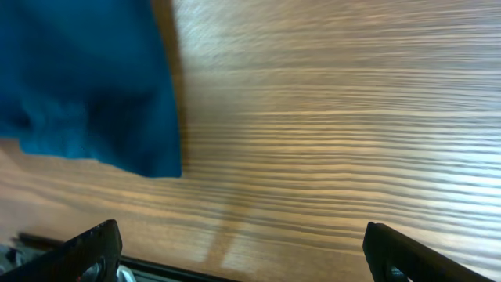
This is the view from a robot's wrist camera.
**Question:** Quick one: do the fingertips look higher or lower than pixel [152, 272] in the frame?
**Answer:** Higher.

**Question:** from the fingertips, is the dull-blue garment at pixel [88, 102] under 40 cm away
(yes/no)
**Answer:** Yes.

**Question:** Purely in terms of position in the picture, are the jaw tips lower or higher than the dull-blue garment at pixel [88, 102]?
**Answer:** Lower.

